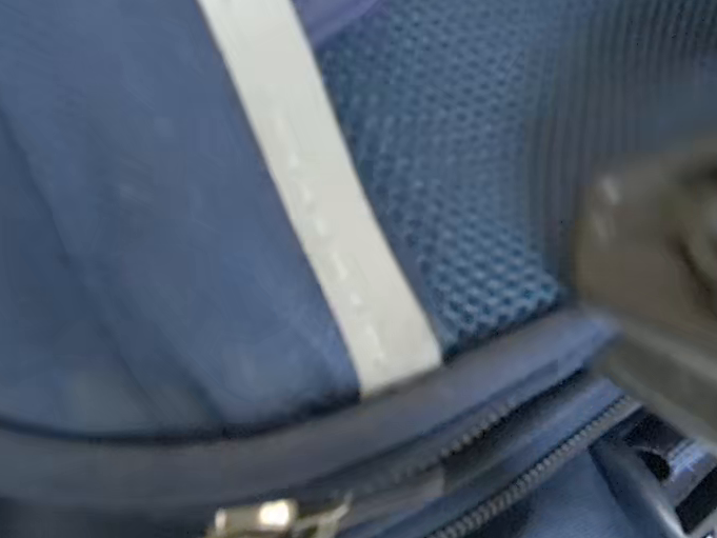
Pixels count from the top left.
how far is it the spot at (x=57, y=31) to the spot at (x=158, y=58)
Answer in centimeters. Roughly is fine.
1cm
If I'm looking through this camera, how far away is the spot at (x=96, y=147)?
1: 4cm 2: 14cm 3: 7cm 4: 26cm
3
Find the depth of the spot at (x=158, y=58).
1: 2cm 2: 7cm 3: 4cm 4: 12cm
2
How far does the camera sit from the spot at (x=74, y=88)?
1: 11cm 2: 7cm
2
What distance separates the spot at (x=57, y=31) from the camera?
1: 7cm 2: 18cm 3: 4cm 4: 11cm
1
